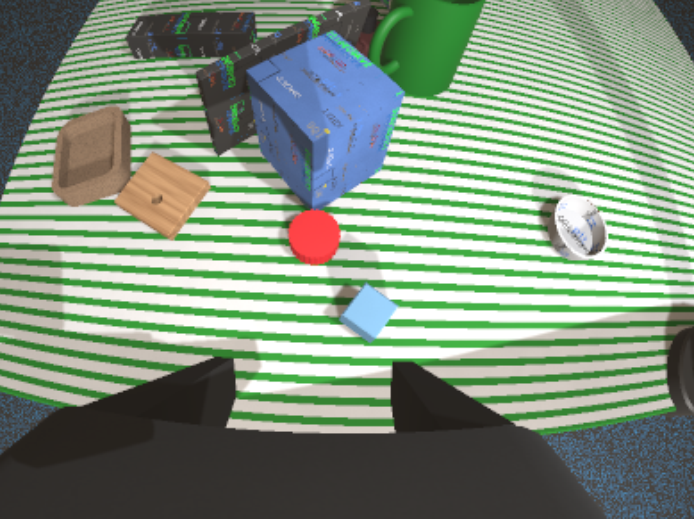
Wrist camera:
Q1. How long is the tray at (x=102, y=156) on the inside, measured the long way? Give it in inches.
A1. 3 inches

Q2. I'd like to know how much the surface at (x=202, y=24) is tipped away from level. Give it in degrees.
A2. 1°

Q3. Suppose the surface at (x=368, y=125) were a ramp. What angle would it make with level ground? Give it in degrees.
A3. 90°

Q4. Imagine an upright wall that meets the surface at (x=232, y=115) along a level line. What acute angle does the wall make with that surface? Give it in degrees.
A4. 11°

